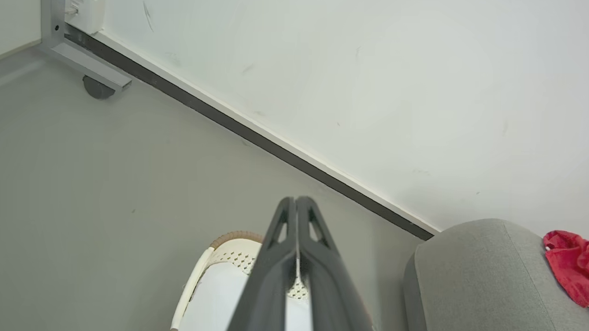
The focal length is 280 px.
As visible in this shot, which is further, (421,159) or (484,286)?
(421,159)

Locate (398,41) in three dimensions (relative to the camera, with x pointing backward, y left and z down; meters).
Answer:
(-0.642, -0.232, -0.275)

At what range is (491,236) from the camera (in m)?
0.58

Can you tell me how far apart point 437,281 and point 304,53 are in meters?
0.61

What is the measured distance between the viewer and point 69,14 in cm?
65.2

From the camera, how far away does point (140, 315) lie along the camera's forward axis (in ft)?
1.37

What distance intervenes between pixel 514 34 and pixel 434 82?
0.17m

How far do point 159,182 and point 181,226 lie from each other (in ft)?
0.38

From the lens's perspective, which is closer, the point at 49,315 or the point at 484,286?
the point at 49,315

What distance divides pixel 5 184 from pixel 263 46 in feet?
1.87

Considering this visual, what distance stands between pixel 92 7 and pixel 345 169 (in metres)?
0.76

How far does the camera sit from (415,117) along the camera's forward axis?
2.427 feet

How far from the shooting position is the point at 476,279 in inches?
21.39

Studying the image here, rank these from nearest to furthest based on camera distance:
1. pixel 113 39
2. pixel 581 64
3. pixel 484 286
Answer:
pixel 484 286 → pixel 581 64 → pixel 113 39

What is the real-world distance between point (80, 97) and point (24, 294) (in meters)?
0.45

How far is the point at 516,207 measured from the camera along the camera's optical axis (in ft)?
2.82

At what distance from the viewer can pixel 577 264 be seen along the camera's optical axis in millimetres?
500

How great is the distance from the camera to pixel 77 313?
38.0cm

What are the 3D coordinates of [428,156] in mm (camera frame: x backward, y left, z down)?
(-803, -380, -24)

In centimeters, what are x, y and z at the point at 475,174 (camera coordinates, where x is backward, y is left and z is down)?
(-81.1, -52.4, 2.5)

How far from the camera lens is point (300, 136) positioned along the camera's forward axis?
2.704 feet

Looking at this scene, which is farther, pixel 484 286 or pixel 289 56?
pixel 289 56

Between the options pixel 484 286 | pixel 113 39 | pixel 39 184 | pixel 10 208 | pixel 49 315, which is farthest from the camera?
pixel 113 39
